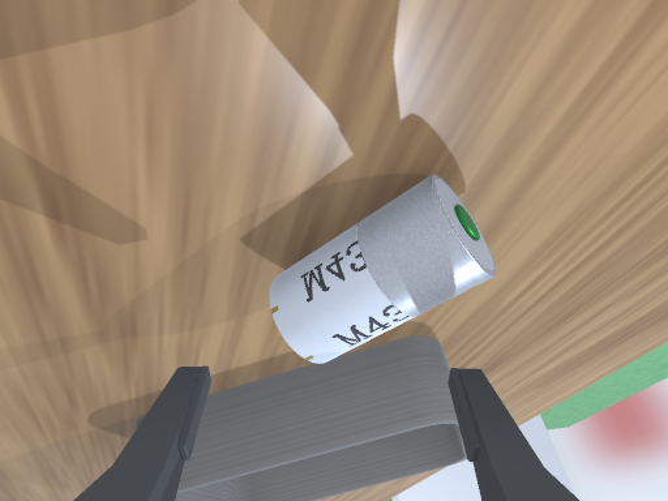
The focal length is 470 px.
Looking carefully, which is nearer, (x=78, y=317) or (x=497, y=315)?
(x=78, y=317)

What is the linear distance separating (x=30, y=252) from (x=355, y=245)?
91 mm

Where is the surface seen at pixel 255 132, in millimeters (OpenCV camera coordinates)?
(-19, -28, 113)

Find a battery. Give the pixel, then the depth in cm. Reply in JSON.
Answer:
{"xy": [381, 273], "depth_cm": 12.6}

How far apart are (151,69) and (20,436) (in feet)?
0.743

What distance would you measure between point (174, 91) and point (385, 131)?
0.169ft

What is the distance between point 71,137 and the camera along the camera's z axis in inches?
4.13

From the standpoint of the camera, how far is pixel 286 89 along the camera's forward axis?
0.105m

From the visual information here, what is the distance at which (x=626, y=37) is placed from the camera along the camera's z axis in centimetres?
11.1

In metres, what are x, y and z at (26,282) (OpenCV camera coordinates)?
(-0.092, 0.010, 0.142)

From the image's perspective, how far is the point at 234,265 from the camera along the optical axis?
0.155 meters

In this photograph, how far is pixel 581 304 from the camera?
0.236m

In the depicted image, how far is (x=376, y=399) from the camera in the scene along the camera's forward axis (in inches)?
8.49

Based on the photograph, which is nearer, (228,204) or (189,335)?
(228,204)

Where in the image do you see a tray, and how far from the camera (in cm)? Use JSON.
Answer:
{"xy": [326, 423], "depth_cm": 21.6}

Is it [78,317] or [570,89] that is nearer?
[570,89]

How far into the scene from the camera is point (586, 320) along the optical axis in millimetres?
255

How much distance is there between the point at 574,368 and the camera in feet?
1.067

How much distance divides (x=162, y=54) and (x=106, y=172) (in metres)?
0.036
